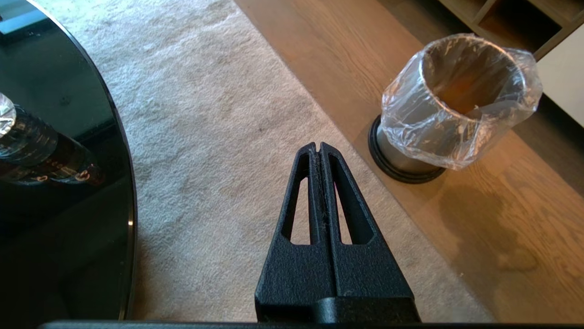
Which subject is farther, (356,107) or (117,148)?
(356,107)

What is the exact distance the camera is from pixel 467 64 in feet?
2.03

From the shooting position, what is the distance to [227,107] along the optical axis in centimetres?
86.5

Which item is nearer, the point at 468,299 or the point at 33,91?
the point at 33,91

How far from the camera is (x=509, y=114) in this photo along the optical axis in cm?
51.3

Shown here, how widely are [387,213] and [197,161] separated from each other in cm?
52.2

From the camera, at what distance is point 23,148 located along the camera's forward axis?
33.1 cm

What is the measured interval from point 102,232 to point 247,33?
0.84 metres

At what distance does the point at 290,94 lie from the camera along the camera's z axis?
0.89 meters

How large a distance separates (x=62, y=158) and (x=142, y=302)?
0.48m

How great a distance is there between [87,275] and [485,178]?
2.974ft

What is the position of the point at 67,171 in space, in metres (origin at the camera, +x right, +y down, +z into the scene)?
(-0.255, -0.002, 0.333)

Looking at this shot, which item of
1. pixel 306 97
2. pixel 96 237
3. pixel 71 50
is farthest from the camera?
pixel 306 97

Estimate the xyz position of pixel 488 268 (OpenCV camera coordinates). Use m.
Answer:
(0.486, 0.238, 0.735)

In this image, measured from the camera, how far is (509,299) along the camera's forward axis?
2.338 ft

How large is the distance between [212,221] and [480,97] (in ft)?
2.22

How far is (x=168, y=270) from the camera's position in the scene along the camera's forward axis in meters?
0.71

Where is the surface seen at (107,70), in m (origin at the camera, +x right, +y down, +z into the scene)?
(-0.566, -0.314, 0.900)

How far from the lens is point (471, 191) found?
803mm

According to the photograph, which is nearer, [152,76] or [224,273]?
[224,273]

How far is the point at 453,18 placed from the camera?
3.356 feet

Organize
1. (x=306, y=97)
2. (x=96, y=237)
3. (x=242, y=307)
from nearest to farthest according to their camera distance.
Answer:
(x=96, y=237)
(x=242, y=307)
(x=306, y=97)

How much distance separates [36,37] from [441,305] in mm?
901
